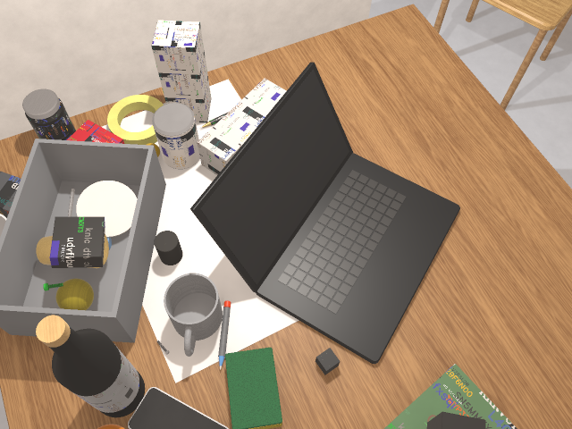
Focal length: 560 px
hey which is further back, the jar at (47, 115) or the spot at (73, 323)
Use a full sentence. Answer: Of the two, the jar at (47, 115) and the spot at (73, 323), the farther is the jar at (47, 115).
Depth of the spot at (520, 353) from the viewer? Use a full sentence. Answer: From the viewpoint of this photo, the spot at (520, 353) is 888 millimeters away.
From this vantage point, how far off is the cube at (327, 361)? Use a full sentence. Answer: The camera's distance to the cube at (327, 361) comes out to 851 millimeters.
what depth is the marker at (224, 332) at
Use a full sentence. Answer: The camera is separated from the marker at (224, 332) by 885 millimeters.
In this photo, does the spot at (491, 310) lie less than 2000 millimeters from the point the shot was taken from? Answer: yes
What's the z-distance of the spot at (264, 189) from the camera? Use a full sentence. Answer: Measured from the camera, the spot at (264, 189) is 892 millimeters away.
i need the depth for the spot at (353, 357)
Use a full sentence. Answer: The z-distance from the camera to the spot at (353, 357) is 881 millimeters.
